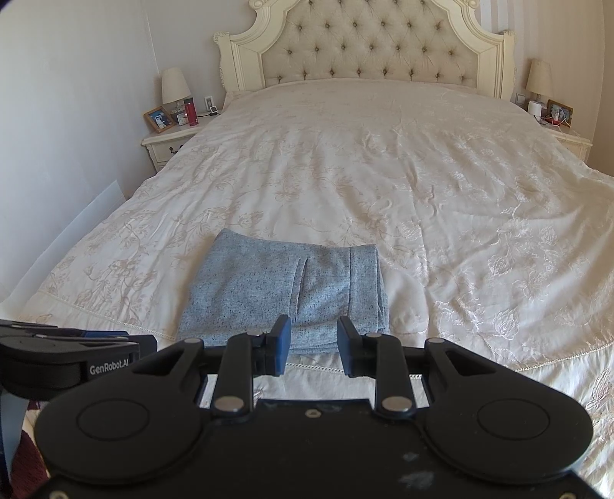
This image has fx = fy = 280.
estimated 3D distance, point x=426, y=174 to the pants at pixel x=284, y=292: 20.7 in.
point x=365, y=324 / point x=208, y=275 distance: 10.5 in.
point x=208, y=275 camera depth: 18.1 in.
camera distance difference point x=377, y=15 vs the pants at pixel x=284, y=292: 31.9 in.
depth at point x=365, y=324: 14.6 in.
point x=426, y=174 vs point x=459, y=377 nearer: Point x=459, y=377.
